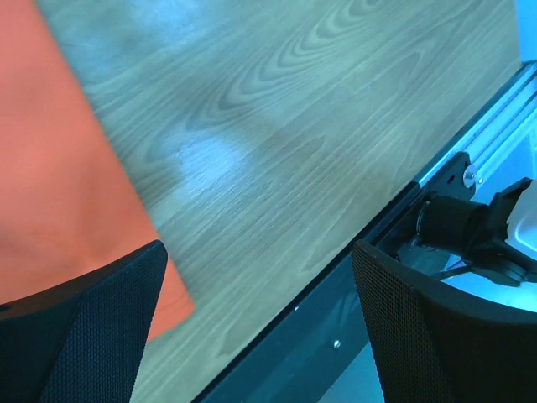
- So how far away from us is the orange cloth at (73, 216) in this picture, in meters? Answer in JSON.
- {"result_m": 0.205}
- need to line the fingers up with the orange cloth at (73, 216), which way, left or right? Answer in JSON.
- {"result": "left"}
